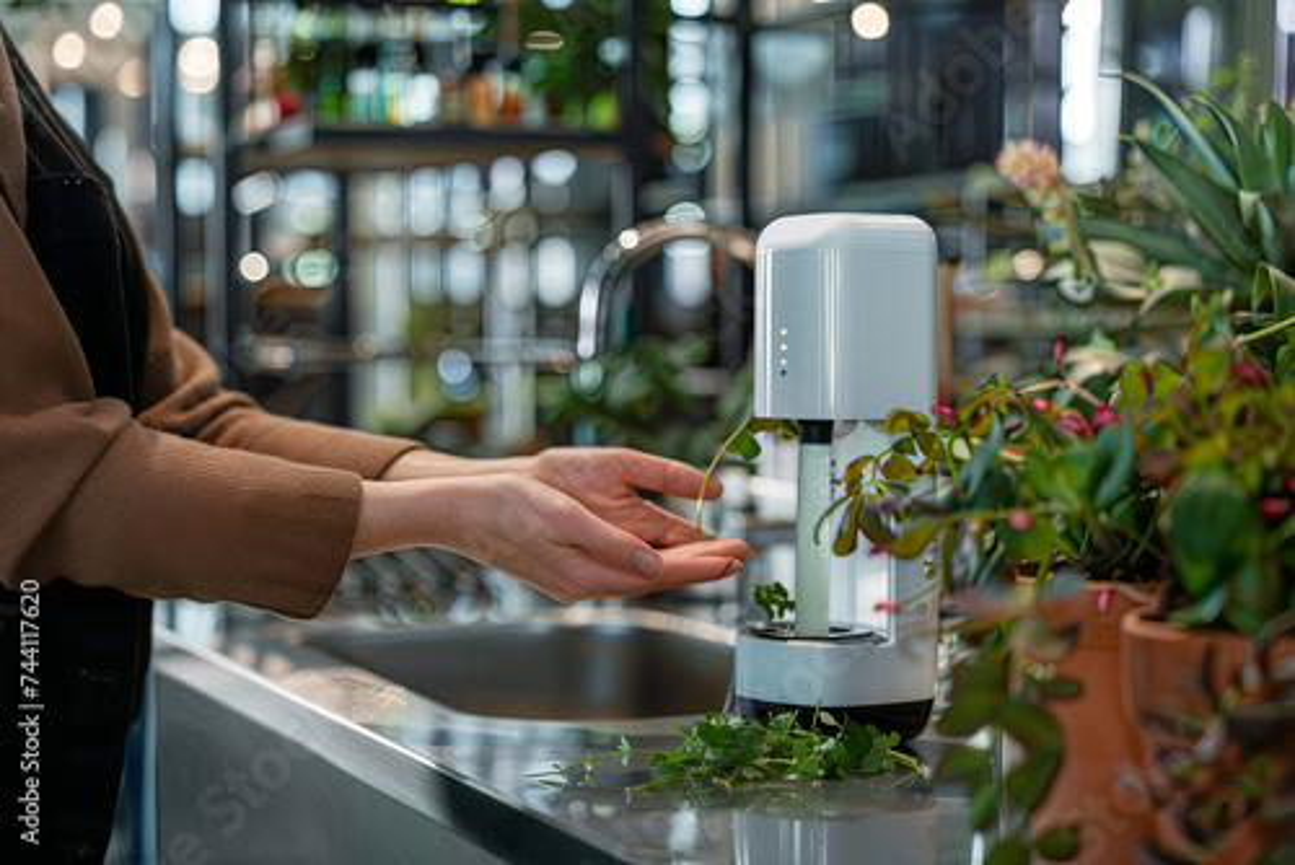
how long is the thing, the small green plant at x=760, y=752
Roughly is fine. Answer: Roughly 18 centimetres.
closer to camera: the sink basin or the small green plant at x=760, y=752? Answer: Pretty sure it's the small green plant.
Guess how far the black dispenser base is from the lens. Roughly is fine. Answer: 134 centimetres, roughly.
